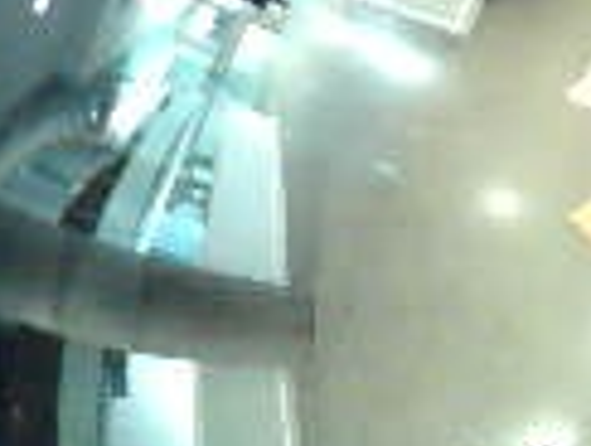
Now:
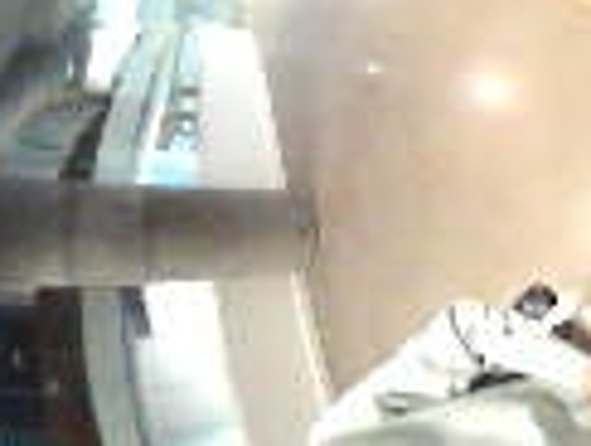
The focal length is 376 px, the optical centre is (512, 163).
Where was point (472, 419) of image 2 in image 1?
out of view
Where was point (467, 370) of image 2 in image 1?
out of view
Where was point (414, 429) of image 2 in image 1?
out of view
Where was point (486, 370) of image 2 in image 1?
out of view
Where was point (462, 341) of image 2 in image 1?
out of view
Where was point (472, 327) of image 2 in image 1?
out of view
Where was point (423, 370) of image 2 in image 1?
out of view
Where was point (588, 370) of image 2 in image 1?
out of view
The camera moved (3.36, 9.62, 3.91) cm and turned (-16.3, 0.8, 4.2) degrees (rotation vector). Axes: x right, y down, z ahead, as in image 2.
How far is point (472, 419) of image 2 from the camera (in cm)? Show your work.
In image 1: out of view, so can't triangulate
Depth: about 45.3 cm
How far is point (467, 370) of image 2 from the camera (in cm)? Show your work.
In image 1: out of view, so can't triangulate
Depth: about 54.8 cm
